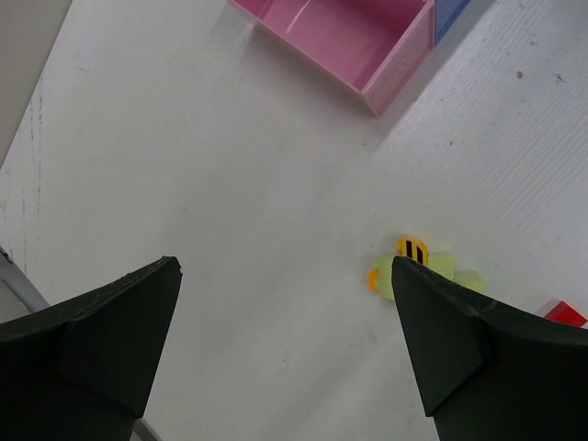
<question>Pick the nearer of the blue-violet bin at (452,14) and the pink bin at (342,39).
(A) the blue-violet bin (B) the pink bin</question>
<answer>(A)</answer>
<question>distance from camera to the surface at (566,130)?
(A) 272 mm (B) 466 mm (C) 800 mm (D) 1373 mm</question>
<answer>(A)</answer>
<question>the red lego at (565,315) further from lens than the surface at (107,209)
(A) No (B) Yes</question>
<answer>(A)</answer>
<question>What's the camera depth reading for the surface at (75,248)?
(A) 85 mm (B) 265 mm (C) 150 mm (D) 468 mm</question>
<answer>(D)</answer>
